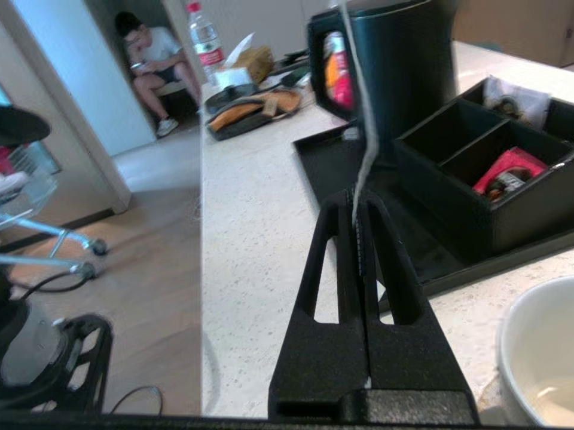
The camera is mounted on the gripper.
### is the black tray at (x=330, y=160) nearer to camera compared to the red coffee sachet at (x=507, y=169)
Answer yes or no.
no

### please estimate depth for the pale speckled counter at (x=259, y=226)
roughly 1.6 ft

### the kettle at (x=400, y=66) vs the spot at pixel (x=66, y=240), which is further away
the spot at pixel (x=66, y=240)

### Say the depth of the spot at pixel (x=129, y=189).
roughly 9.2 ft

